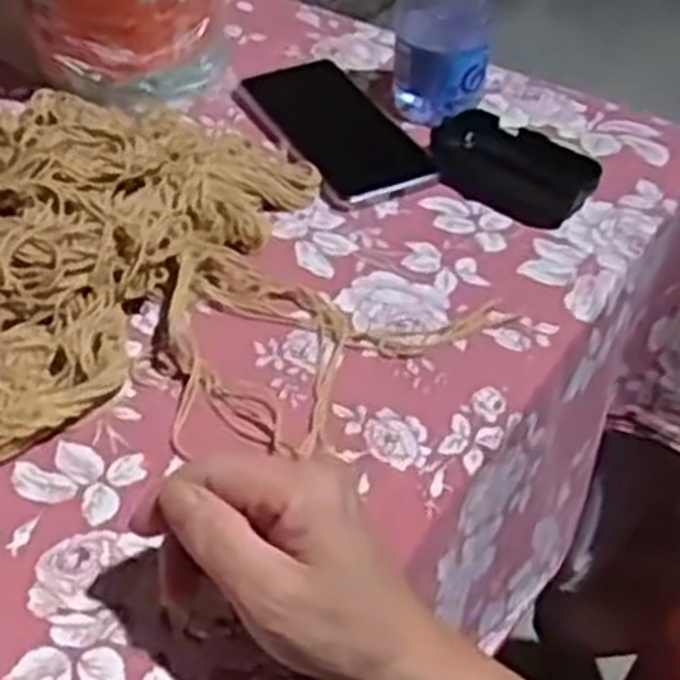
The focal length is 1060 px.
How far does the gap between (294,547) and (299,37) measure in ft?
1.718

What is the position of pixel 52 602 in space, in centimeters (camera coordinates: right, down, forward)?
(-12.3, 11.2, 45.7)

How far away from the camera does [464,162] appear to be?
67.7 cm

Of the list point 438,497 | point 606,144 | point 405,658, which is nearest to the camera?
point 405,658

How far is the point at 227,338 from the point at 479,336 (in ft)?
0.450

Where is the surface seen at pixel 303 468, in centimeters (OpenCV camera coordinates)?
(-1.4, 4.9, 40.4)

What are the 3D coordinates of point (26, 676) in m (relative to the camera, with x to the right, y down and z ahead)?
(-0.126, 0.135, 0.432)

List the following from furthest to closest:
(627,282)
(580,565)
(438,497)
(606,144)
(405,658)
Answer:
(580,565), (606,144), (627,282), (438,497), (405,658)

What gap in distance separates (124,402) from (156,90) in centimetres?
28.3

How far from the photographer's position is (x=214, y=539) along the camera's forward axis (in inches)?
15.42

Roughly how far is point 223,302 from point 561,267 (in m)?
0.200

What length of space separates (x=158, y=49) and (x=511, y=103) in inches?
10.02

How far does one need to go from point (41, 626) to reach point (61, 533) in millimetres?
47

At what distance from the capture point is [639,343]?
82.1 cm

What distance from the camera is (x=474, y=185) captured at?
66.9 cm

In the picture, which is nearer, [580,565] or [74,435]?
[74,435]

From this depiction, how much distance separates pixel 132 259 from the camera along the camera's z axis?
56.9cm

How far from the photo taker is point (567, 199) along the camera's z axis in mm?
648

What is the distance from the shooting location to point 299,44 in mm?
806

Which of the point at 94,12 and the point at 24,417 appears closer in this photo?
the point at 24,417

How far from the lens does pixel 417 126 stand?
730mm

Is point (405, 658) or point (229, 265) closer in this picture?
point (405, 658)

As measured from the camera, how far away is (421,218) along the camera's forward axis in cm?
65.6
